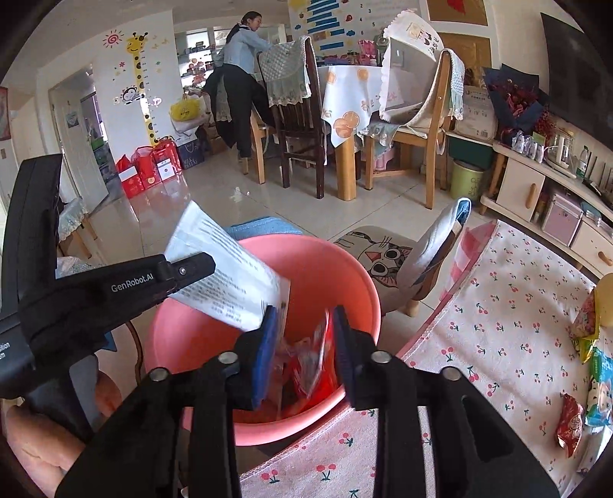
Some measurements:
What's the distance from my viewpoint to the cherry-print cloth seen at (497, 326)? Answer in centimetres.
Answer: 19.1
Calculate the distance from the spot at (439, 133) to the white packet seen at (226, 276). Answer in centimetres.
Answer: 138.9
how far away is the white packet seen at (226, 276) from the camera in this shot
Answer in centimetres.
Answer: 19.3
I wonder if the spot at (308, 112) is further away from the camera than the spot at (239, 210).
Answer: no
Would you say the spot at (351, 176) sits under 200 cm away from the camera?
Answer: yes
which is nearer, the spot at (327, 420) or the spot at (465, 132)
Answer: spot at (327, 420)
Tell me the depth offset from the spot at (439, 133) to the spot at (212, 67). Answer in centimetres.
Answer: 164.9
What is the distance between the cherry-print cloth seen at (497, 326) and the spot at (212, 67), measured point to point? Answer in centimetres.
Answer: 439.6
